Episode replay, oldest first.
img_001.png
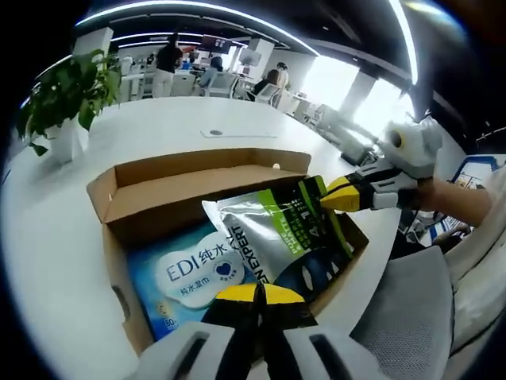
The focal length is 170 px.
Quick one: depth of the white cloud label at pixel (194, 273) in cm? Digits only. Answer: 15
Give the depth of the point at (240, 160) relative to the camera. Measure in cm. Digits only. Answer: 37
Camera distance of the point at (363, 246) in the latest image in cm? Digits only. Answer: 19
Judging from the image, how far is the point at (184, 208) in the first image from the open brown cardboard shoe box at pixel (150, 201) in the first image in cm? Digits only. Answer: 4
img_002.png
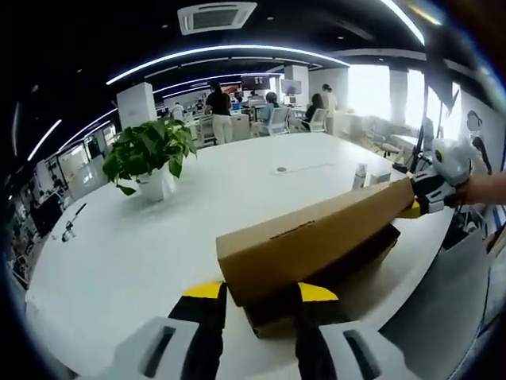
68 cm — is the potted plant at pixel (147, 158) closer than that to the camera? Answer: Yes
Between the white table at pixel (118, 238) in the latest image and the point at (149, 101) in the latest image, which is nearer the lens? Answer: white table at pixel (118, 238) in the latest image
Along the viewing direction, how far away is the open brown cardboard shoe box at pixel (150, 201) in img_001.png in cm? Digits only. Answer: 15
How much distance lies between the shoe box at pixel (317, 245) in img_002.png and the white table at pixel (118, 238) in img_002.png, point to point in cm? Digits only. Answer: 57
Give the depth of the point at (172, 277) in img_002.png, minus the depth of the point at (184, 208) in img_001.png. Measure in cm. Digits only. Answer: 12
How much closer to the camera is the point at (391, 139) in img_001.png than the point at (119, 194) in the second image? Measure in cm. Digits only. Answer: 52
